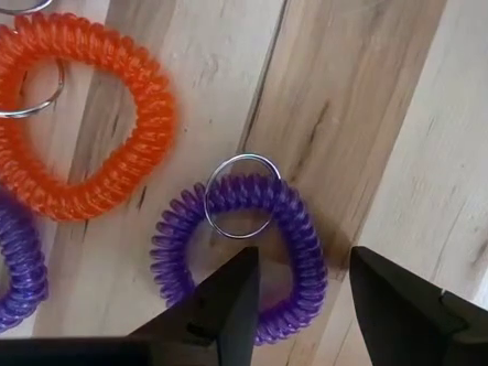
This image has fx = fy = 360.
Q1. Suppose the orange keychain seen at (61, 36) moved straight down the image without any sideways drift. Would it end up in the left half of the frame?
A1. yes

Q2. Rotate the picture 270 degrees clockwise. Does the purple spring keychain seen at (244, 192) end up below or above the orange keychain seen at (61, 36)?
A2. above

